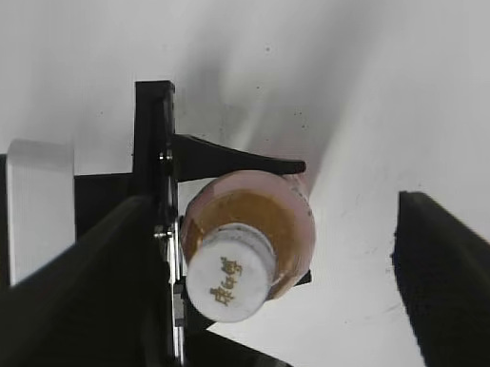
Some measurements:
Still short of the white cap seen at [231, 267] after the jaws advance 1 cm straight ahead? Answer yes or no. Yes.
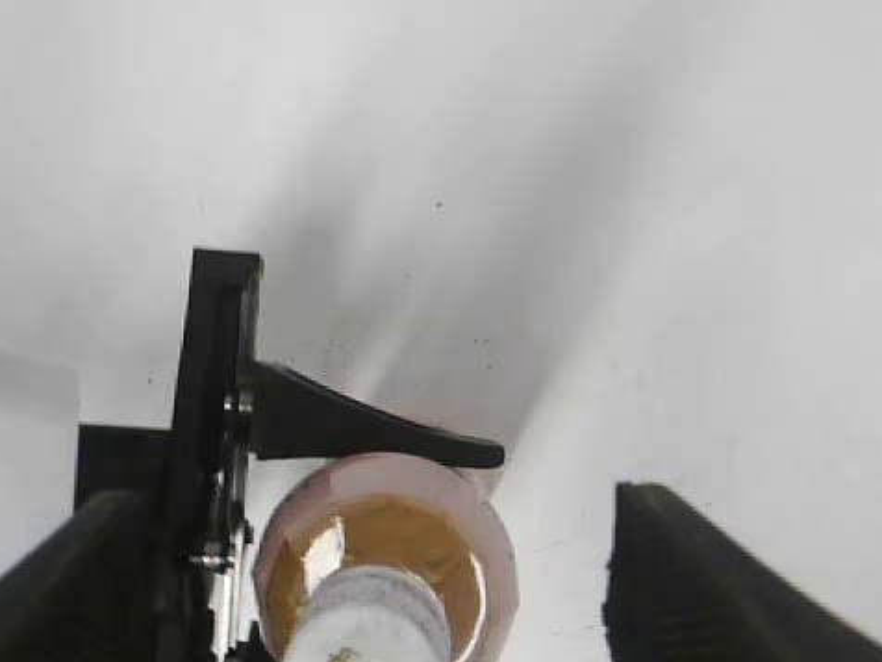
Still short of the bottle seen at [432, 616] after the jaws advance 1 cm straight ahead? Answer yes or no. Yes.
